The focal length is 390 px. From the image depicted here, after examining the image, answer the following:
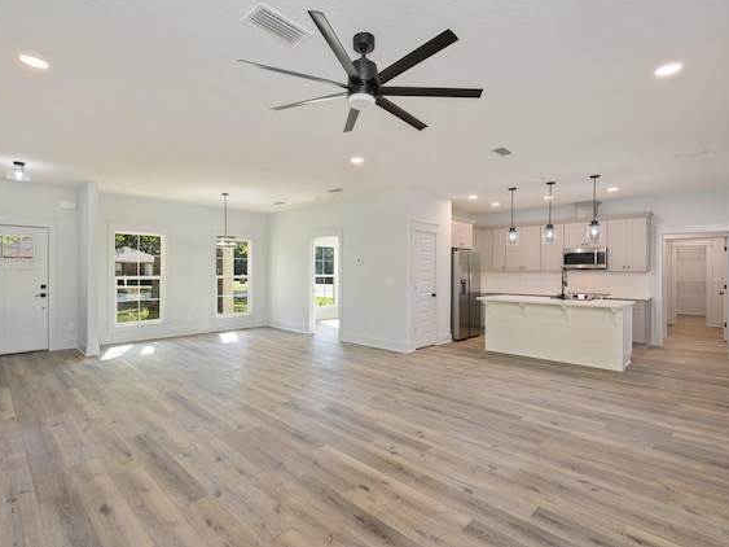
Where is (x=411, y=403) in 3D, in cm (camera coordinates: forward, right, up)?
(401, 48, -134)

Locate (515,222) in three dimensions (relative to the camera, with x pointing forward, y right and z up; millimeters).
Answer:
(8862, 3460, 1168)

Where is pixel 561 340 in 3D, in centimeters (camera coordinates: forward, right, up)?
(582, 295, -100)

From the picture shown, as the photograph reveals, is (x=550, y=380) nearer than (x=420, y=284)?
Yes

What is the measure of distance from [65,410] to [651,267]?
909 centimetres

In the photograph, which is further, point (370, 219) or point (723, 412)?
point (370, 219)

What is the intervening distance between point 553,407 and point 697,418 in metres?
1.24

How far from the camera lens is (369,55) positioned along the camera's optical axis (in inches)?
99.1

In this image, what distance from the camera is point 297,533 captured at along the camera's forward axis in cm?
205

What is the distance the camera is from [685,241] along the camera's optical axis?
34.2ft

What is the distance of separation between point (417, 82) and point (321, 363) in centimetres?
409

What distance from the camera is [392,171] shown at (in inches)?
213

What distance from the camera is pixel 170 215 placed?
7.86m

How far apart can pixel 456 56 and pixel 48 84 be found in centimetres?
301

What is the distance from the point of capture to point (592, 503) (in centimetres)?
232

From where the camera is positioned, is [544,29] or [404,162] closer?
[544,29]

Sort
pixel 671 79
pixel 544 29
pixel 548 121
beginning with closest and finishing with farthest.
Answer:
pixel 544 29, pixel 671 79, pixel 548 121

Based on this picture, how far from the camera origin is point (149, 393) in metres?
4.35

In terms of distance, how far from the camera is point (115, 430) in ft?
11.0

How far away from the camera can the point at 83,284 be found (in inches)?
257

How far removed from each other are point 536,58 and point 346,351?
5.02 m

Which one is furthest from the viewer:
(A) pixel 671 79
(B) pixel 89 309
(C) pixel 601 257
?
(C) pixel 601 257

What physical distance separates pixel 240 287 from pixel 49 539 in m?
7.38
